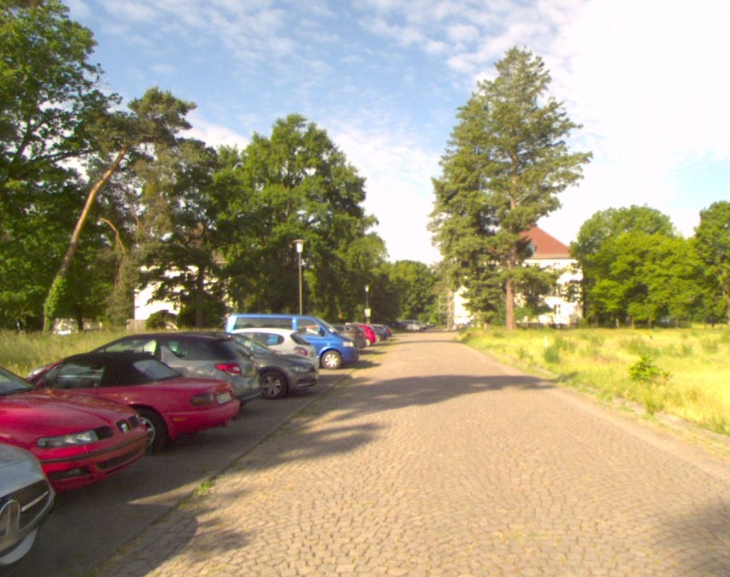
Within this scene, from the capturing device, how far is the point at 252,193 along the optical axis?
5870cm

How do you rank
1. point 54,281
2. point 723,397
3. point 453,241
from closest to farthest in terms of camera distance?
point 723,397
point 54,281
point 453,241

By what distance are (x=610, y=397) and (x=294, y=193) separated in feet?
198

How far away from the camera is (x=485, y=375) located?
17.5 metres

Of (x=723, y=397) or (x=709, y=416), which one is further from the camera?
(x=723, y=397)

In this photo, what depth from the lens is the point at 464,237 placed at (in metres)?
60.7

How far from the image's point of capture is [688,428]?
814cm

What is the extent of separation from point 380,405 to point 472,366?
950 centimetres

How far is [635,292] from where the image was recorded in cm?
6592

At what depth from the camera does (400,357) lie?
2724 centimetres

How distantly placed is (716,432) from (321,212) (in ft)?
205

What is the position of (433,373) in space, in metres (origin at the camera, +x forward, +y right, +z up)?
(18.08, 2.25, -2.67)

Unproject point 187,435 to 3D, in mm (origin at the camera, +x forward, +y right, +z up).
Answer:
(7270, -2083, -1776)

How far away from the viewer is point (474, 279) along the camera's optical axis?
201ft

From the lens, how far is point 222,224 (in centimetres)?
6163

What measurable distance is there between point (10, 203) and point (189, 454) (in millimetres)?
46439

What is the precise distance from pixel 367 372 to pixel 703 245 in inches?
1549

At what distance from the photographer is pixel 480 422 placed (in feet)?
30.5

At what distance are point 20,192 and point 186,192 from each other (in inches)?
595

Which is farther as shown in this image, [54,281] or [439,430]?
[54,281]

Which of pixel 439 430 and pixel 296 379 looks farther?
pixel 296 379

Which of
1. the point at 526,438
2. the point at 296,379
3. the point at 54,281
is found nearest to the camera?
the point at 526,438

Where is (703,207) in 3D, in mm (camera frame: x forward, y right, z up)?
(49394, 30008, 7137)
